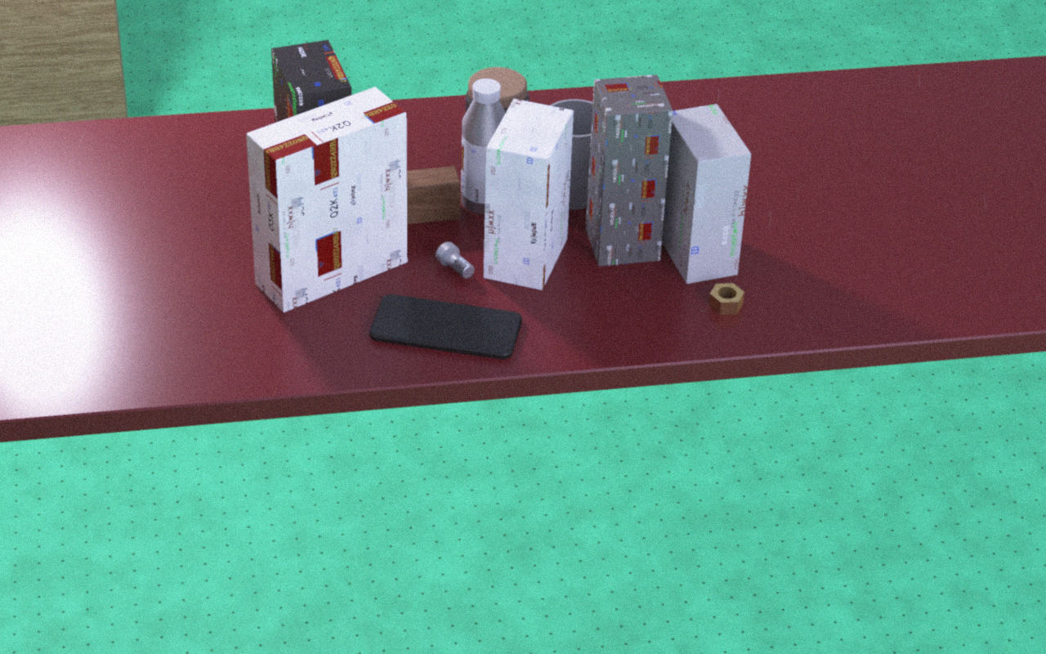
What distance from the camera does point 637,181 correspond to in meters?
2.378

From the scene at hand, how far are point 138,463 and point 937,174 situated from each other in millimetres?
1391

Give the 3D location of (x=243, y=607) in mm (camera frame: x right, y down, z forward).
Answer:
(-396, 398, 3182)

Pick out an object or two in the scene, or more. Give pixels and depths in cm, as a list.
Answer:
- box (628,169): 236.5 cm
- bottle (477,140): 244.8 cm

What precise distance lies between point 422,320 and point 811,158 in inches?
21.54

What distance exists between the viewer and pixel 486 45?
434.5cm

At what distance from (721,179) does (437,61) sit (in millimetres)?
2017

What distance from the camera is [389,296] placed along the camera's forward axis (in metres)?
2.379

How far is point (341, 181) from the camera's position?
231.1 cm

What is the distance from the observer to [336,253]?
7.757 ft

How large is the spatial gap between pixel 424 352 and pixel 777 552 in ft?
3.702

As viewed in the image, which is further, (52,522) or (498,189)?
(52,522)

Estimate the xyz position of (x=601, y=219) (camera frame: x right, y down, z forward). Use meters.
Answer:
(0.084, -0.115, 2.404)

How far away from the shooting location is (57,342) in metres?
2.318

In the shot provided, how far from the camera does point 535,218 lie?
2.349 m

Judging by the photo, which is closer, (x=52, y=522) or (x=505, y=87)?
(x=505, y=87)

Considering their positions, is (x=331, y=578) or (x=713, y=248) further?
(x=331, y=578)

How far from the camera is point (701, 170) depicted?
7.639 feet
